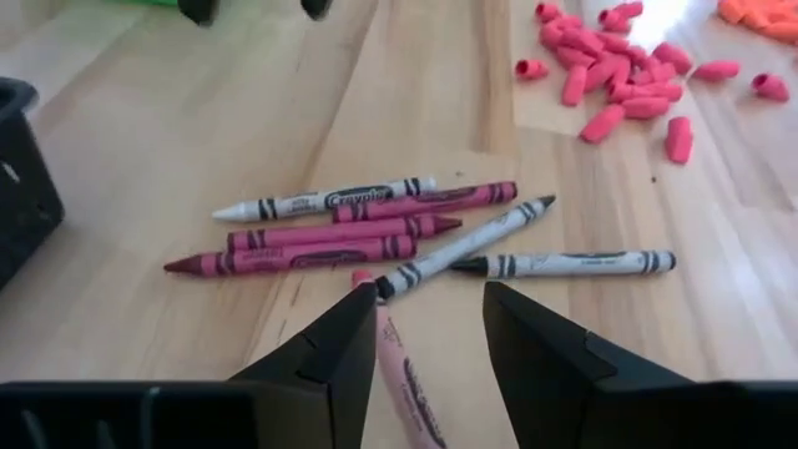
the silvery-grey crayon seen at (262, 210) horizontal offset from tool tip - 64 mm to the left.
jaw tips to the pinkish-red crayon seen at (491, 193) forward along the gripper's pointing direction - 74 mm.
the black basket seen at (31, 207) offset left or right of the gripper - 134 mm to the left.
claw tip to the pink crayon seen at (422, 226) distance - 56 mm.
